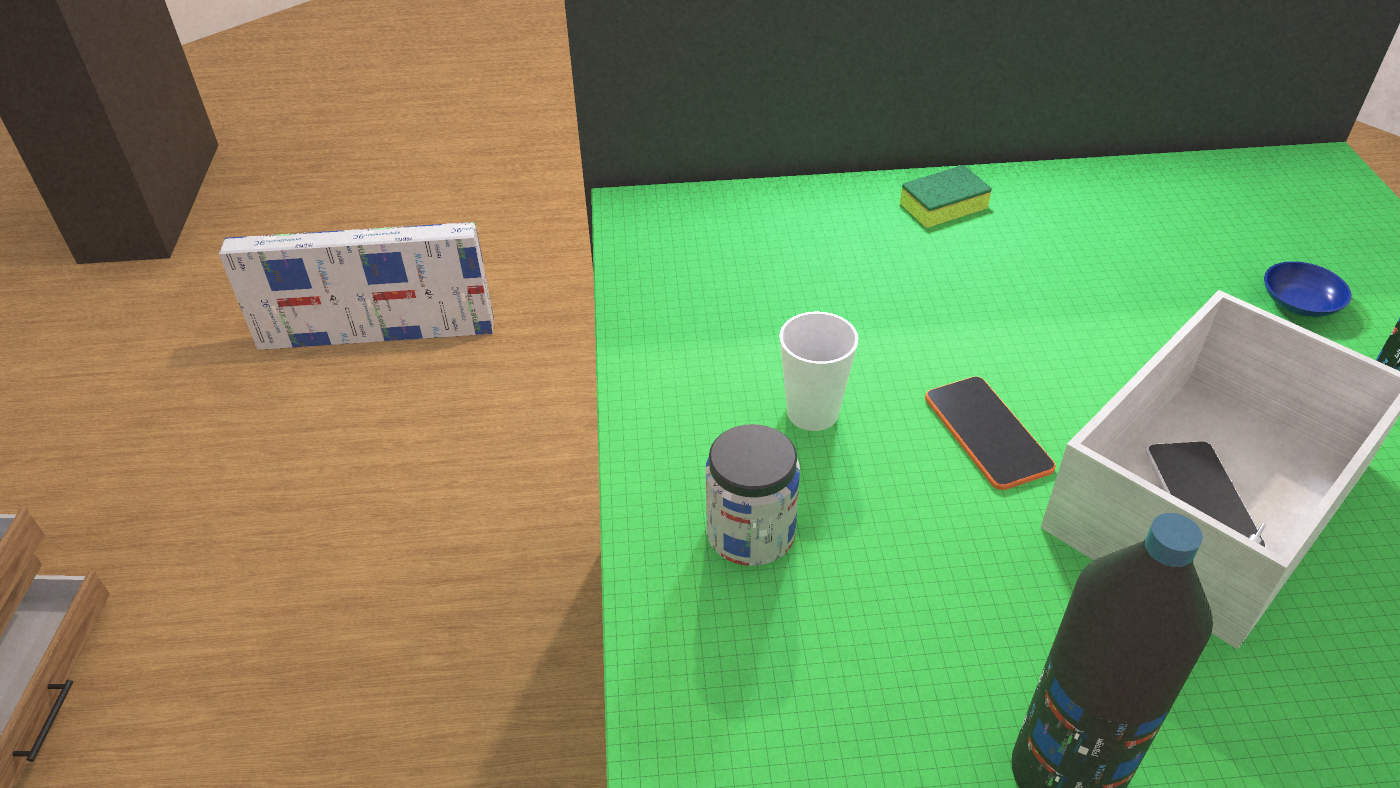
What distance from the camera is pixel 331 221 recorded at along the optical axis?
2.75m

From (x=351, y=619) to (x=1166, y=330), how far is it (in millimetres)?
1387

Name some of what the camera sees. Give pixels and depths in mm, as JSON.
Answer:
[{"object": "bowl", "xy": [1306, 289], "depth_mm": 1316}, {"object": "sponge", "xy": [945, 196], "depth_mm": 1418}]

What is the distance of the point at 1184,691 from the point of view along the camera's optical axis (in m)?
0.94

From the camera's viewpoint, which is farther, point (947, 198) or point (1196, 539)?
point (947, 198)

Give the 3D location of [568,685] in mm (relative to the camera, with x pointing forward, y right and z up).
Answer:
(1798, -216, -480)

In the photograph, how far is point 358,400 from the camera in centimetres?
228.6

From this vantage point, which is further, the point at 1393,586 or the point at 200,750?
the point at 200,750

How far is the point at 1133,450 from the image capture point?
113.6 centimetres

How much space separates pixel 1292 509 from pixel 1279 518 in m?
0.02

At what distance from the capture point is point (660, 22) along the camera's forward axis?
135.9 centimetres

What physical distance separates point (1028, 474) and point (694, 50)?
0.68 meters

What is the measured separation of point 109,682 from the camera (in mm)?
1816

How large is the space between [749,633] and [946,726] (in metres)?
0.19

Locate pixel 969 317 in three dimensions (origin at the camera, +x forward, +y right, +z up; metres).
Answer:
(1.296, 0.319, 0.091)

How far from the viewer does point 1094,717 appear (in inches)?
29.79

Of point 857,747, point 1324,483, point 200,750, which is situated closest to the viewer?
point 857,747

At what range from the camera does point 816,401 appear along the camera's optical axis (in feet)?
3.70
